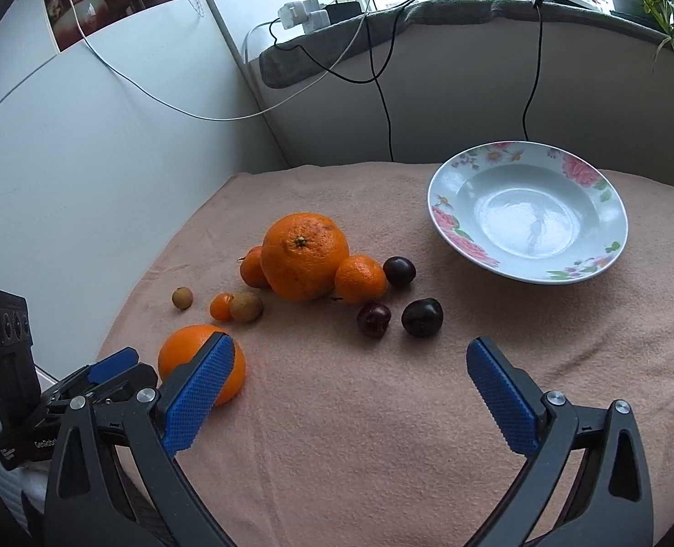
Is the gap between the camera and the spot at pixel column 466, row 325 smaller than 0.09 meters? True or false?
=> false
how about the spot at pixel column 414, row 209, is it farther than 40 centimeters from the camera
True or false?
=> false
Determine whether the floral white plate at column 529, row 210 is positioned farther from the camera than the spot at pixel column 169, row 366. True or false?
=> true
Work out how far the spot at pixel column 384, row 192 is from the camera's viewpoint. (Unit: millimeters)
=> The depth is 292 millimeters.
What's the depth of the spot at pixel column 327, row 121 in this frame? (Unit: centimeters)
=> 46.7 centimeters or so.
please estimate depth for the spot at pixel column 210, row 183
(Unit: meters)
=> I'd estimate 0.447 meters.
